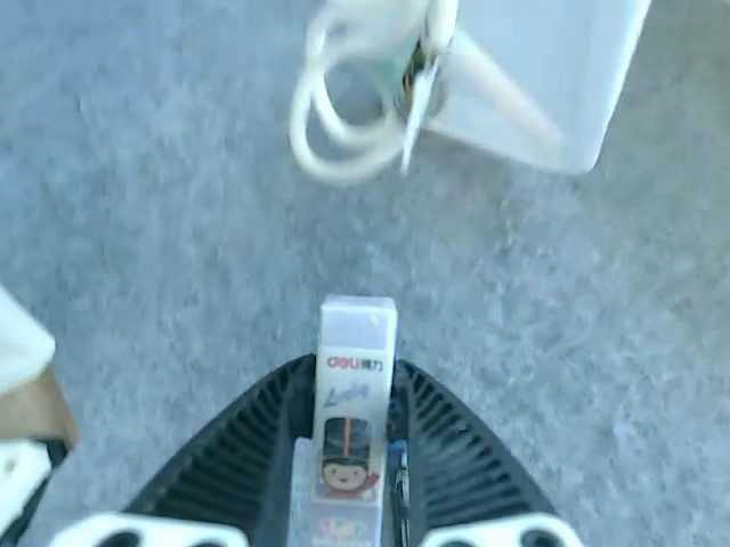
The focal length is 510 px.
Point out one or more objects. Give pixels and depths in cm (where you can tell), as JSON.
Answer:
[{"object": "small white eraser", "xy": [356, 423], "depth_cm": 11.1}, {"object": "pouch", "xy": [548, 80]}]

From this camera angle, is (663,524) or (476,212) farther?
(476,212)

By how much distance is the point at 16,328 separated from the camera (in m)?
0.19

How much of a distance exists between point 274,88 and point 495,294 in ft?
0.56

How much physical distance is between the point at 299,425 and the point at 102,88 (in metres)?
0.25

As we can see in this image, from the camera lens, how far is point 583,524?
218 mm

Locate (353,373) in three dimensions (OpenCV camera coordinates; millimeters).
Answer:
(-5, 21, 109)

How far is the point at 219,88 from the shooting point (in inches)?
11.48

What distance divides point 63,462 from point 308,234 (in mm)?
142

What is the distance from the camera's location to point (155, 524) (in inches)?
2.94

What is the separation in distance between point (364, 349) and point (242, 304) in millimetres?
146

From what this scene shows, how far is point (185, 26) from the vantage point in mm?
307

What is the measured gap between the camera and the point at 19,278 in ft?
0.76

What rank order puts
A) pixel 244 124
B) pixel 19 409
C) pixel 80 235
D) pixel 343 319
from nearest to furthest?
pixel 343 319 < pixel 19 409 < pixel 80 235 < pixel 244 124

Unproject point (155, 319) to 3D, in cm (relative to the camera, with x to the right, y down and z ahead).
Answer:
(-10.0, 2.1, 23.2)

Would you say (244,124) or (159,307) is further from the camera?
(244,124)

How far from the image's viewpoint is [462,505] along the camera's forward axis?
0.08 meters

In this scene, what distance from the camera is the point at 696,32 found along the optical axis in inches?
14.68
